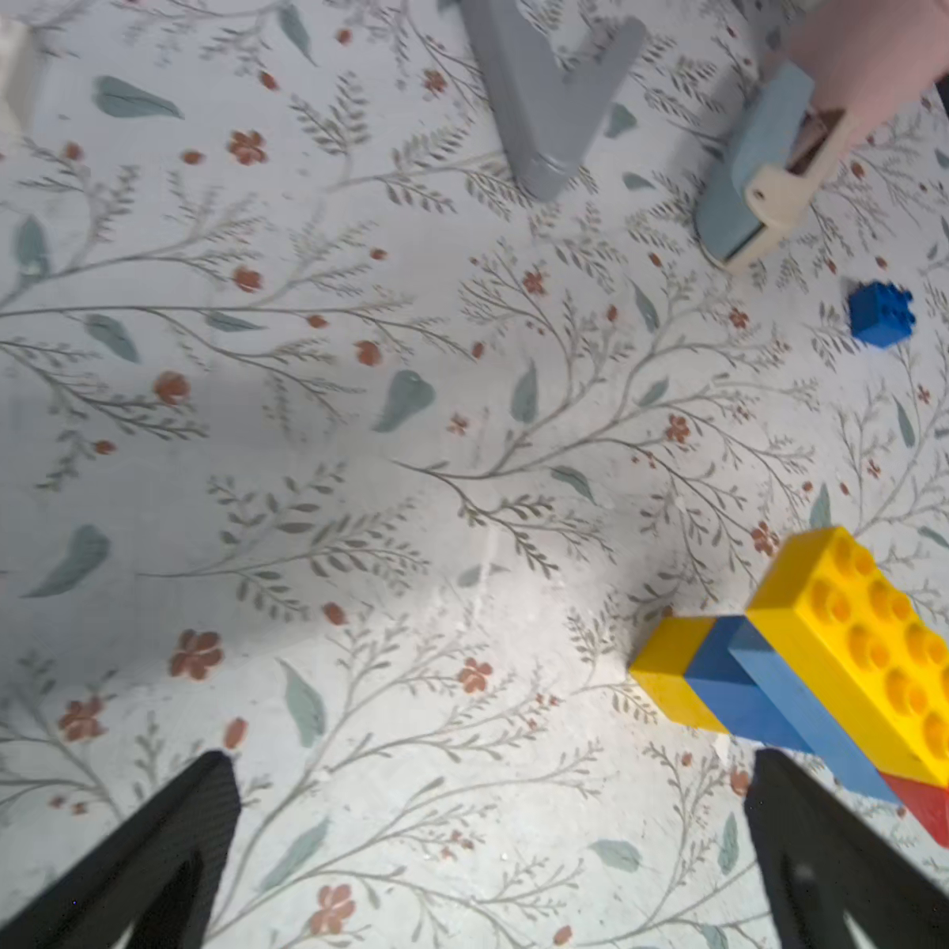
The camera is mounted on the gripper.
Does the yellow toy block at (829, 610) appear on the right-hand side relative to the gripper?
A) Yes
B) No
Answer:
A
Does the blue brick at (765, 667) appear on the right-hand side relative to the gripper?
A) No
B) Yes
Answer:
B
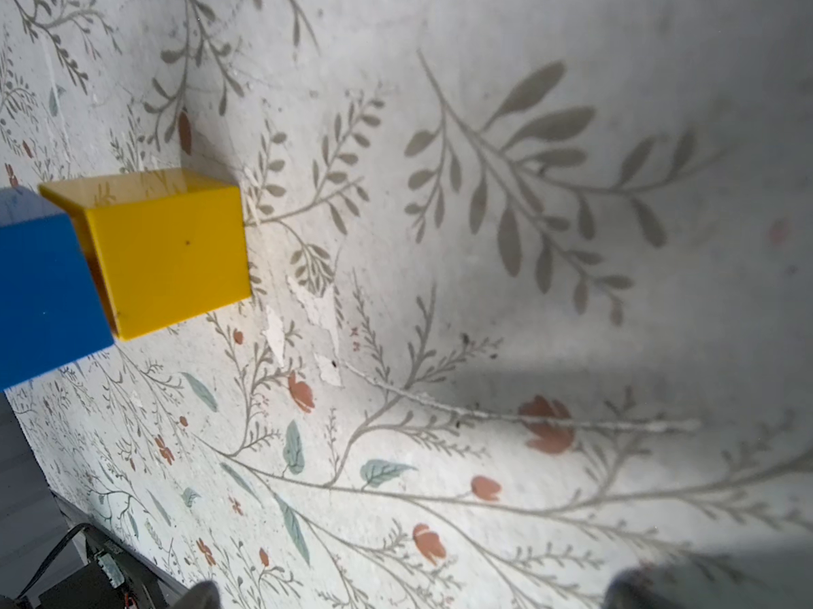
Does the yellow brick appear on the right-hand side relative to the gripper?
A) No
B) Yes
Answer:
A
